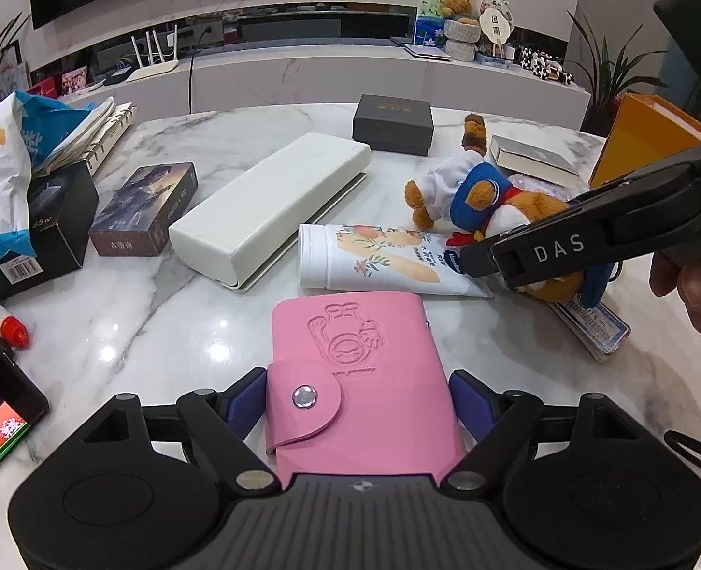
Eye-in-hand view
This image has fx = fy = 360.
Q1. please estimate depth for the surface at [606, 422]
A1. ~0.072 m.

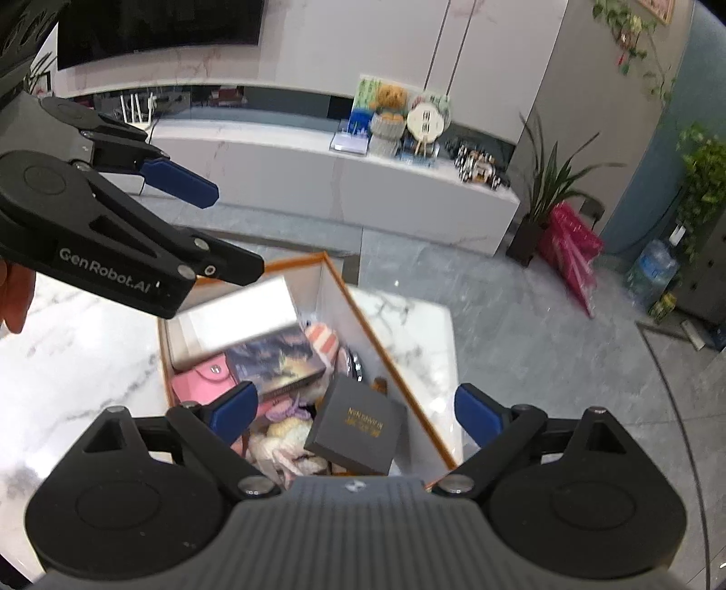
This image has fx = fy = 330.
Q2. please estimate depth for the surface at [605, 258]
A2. ~1.704 m.

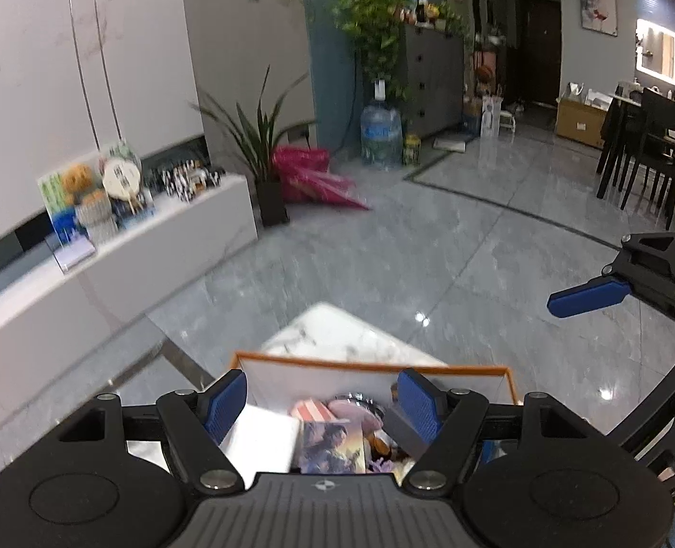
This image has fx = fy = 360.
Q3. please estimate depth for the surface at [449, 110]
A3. ~2.644 m.

